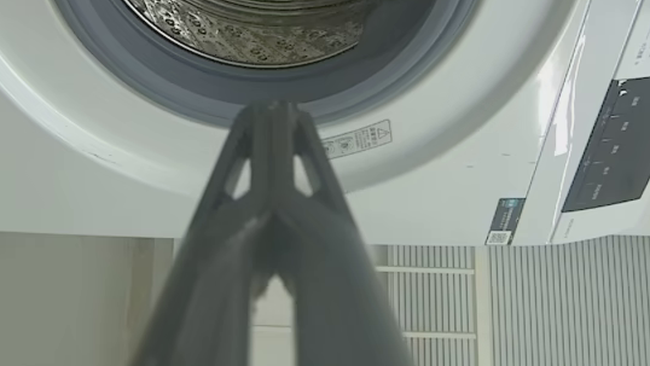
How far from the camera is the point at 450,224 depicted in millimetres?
582

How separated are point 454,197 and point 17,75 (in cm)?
40.4

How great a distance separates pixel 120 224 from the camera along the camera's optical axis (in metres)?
0.579

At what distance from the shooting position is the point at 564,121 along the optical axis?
51.9 cm

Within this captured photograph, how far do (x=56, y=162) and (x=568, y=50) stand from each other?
0.454m

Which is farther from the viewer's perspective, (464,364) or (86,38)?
(464,364)

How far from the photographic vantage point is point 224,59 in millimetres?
519

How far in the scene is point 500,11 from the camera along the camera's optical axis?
0.455 metres

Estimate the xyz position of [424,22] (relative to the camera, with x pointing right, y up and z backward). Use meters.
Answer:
(0.079, 0.128, -0.465)

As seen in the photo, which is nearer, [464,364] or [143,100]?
[143,100]

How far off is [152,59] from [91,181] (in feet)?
0.439

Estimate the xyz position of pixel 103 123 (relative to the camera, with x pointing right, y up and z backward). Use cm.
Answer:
(-20.1, 5.2, -52.1)

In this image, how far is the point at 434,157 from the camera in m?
0.543

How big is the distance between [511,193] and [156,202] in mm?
331

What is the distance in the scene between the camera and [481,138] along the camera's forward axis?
1.704ft

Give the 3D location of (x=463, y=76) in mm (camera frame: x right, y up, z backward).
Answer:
(113, 88, -491)

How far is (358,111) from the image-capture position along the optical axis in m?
0.514

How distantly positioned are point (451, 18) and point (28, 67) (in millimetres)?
355

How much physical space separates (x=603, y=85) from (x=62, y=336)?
1125 millimetres

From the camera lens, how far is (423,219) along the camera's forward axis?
0.577 m
